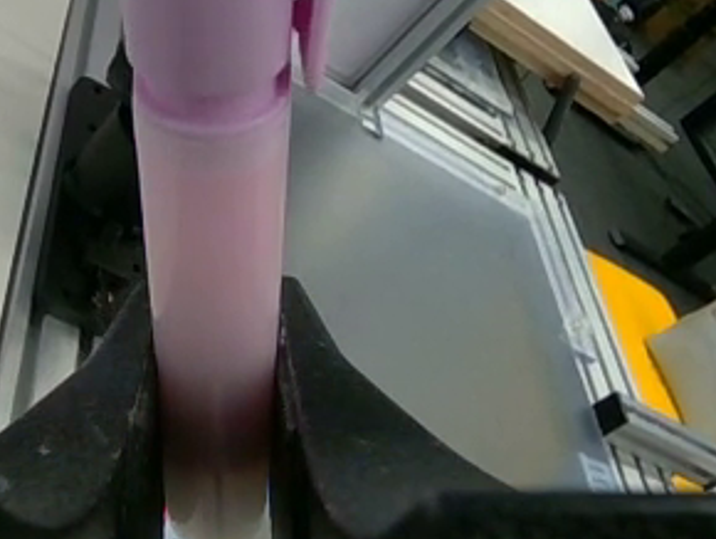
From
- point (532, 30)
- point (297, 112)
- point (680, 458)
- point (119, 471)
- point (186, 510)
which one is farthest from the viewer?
point (532, 30)

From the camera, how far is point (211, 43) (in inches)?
3.02

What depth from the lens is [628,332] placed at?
2.097m

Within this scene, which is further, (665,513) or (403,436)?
(403,436)

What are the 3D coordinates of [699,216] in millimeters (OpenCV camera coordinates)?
(1438, -237, 4331)

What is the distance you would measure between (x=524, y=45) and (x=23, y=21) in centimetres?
68.2

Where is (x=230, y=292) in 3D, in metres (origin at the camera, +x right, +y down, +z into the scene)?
(-0.013, 0.002, 0.099)

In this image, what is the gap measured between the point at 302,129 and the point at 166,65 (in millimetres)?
732

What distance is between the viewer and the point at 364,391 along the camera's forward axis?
0.335 feet

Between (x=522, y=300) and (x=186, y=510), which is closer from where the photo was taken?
(x=186, y=510)

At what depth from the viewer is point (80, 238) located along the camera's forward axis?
1.741 feet

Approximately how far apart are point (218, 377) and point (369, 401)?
19mm

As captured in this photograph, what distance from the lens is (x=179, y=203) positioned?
3.55 inches

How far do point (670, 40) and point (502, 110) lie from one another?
12.289ft

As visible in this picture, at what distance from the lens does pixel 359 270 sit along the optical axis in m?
0.732

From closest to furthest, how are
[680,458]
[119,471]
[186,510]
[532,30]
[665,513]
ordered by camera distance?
[665,513]
[119,471]
[186,510]
[680,458]
[532,30]

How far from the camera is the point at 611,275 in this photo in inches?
87.80

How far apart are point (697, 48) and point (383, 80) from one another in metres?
4.079

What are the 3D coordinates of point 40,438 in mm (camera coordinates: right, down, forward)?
(-29, 15, 87)

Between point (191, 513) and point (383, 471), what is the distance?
0.050 metres

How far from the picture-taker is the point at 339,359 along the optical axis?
0.113m

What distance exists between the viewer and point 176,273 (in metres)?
0.098
